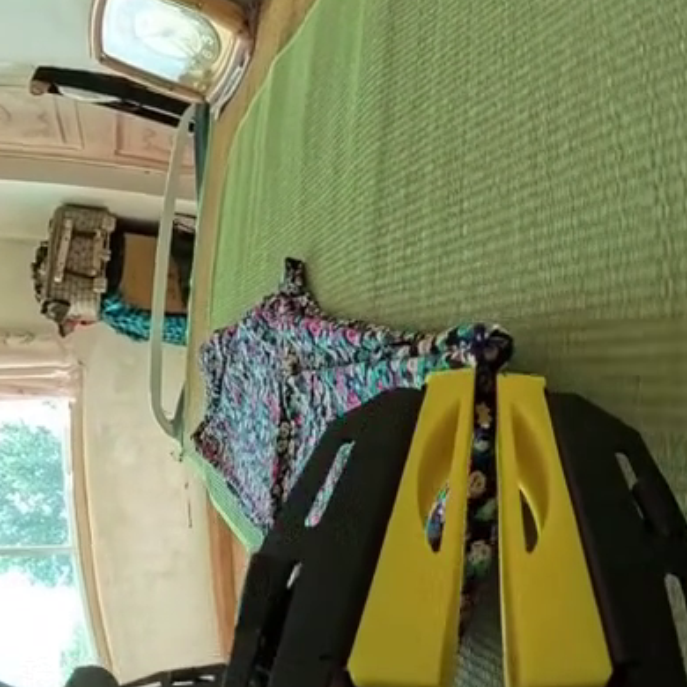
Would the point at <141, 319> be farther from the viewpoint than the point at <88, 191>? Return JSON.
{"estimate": true}
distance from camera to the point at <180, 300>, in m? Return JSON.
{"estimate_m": 2.64}
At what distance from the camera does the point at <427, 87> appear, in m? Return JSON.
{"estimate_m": 0.33}
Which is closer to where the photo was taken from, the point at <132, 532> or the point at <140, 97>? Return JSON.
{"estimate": "point at <140, 97>"}
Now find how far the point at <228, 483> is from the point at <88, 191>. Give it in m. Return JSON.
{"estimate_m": 1.97}
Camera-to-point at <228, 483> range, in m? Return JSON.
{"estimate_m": 0.75}
